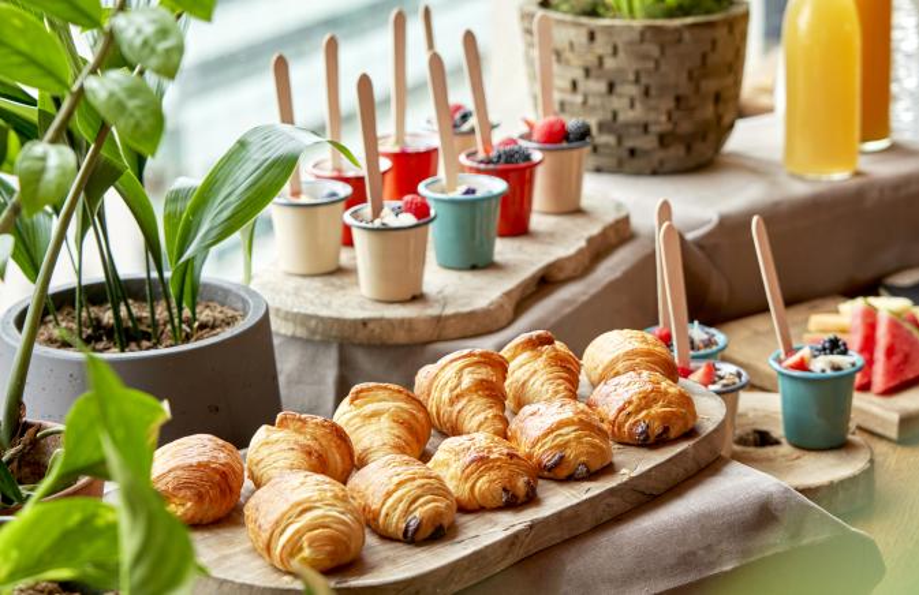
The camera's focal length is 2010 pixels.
width of the yogurt cup at (389, 255): 0.05 metres.
the wooden tray at (447, 287) depth value: 1.54 metres.
the wooden stick in cup at (370, 145) - width: 0.01 metres.
breadth of the wooden spoon at (286, 109): 0.01 metres.
